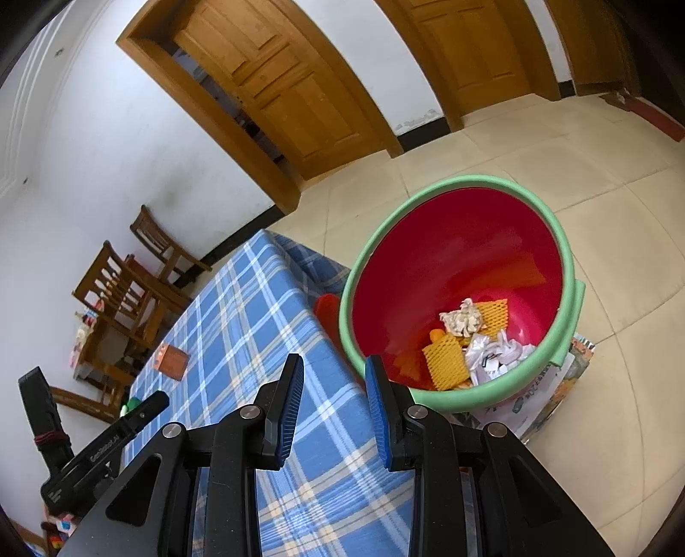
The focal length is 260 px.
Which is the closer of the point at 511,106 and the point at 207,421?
the point at 207,421

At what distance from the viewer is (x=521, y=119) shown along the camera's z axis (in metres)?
1.048

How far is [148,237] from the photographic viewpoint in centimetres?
197.5

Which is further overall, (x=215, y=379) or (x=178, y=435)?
(x=215, y=379)

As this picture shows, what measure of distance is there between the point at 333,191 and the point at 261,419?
181.2 centimetres

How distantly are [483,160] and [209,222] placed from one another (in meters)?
2.022

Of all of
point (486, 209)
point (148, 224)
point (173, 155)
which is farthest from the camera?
point (148, 224)

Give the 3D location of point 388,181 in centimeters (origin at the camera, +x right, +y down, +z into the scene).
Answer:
(29.9, -64.5, 141.0)

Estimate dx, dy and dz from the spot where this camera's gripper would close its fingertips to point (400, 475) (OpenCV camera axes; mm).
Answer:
(37, 73, 0)

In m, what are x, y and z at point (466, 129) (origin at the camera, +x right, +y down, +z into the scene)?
(0.816, -1.033, 1.288)

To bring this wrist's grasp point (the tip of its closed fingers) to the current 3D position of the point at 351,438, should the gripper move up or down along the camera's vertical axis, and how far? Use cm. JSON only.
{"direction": "down", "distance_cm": 6.4}

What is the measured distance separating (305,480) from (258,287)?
264 mm

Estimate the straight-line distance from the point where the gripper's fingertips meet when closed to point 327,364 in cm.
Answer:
8.8

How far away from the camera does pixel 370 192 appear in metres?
1.445

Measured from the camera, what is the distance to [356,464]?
14.9 cm

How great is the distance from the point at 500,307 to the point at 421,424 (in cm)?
40.5

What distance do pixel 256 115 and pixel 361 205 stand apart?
1.188 meters

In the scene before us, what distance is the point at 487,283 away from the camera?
1.291ft

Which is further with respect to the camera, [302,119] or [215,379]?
[302,119]

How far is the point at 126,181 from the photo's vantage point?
155.1 centimetres

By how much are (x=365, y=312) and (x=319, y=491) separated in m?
0.206

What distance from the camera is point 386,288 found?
346 millimetres

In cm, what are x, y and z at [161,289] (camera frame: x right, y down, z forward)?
(-119.1, -2.6, 151.9)

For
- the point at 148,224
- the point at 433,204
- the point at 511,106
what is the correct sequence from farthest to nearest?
the point at 148,224 → the point at 511,106 → the point at 433,204

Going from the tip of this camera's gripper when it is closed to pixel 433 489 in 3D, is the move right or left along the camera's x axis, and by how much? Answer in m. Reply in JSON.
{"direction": "right", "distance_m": 0.022}

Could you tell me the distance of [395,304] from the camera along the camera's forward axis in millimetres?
364

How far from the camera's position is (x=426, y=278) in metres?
0.381
